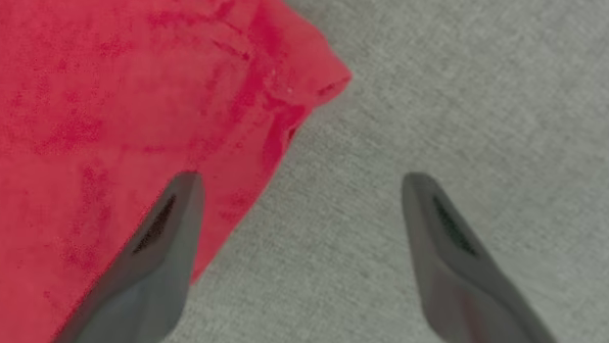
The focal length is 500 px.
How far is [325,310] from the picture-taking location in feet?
0.544

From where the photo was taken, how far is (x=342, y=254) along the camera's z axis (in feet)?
0.528

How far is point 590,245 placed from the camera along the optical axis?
180mm

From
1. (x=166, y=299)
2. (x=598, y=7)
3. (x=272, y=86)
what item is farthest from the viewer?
(x=598, y=7)

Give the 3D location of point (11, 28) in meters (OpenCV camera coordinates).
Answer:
(-0.074, -0.036, 0.123)

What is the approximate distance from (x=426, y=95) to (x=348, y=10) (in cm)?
3.5

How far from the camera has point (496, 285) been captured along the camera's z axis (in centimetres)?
7.9

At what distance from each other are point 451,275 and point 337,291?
8.6 cm

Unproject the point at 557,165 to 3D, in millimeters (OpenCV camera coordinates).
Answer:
(83, -2, 168)

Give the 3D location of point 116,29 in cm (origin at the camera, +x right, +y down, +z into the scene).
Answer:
(-4.8, -3.7, 12.7)

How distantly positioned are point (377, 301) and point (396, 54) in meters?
0.080

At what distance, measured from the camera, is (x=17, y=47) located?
0.124 metres

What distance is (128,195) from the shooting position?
5.52 inches

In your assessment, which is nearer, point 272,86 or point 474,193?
point 272,86

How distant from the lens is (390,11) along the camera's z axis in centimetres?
14.2

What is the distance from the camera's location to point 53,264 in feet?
0.465

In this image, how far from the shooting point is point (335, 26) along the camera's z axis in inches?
5.50

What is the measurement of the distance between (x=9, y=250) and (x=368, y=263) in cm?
10.6

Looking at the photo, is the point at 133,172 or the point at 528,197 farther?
the point at 528,197

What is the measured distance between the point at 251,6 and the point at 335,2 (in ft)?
0.080

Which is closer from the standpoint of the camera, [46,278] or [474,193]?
[46,278]

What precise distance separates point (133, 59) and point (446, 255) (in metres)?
0.093

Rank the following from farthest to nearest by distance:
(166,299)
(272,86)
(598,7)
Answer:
(598,7) > (272,86) > (166,299)
